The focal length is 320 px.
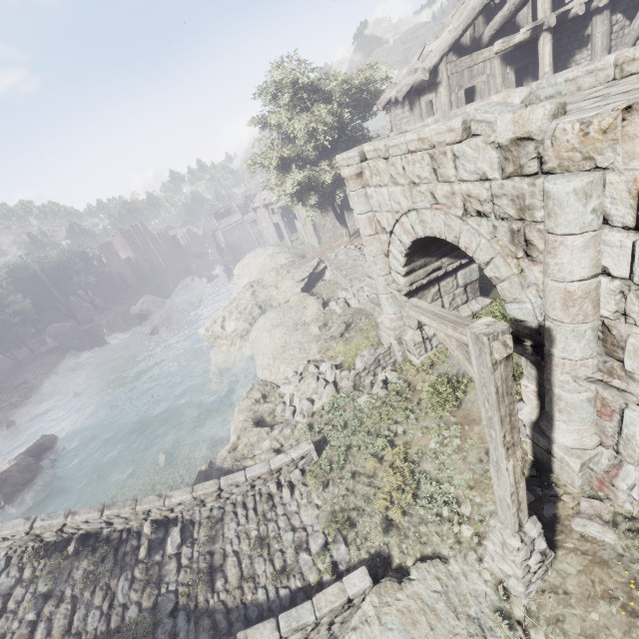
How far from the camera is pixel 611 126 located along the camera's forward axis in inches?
127

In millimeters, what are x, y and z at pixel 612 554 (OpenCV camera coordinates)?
(4375, 3510, 4770)

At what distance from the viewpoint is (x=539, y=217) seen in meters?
4.38

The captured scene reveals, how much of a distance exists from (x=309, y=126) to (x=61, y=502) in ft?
79.3

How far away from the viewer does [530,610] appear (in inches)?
197

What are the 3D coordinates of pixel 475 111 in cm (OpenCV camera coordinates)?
(229, -305, 468)

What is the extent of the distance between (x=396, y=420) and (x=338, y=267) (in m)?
13.1

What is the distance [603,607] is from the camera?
177 inches

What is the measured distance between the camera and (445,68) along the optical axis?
13.3 metres

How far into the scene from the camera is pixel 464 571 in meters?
5.86

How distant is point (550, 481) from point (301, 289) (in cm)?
1658

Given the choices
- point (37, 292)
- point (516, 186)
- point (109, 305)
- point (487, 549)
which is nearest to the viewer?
point (516, 186)

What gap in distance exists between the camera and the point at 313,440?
10.5m

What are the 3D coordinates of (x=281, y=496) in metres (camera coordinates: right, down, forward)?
(-1.09, 5.04, 9.09)

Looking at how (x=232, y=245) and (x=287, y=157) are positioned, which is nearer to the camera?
(x=287, y=157)

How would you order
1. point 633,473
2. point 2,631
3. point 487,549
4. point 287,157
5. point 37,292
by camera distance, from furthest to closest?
point 37,292 → point 287,157 → point 2,631 → point 487,549 → point 633,473

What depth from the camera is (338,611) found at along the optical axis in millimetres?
6191

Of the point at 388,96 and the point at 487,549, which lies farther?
the point at 388,96

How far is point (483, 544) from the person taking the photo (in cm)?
590

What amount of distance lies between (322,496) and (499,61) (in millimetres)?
18204

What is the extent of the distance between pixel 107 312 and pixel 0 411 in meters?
31.6

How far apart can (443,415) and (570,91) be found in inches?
274

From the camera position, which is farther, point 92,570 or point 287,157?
point 287,157
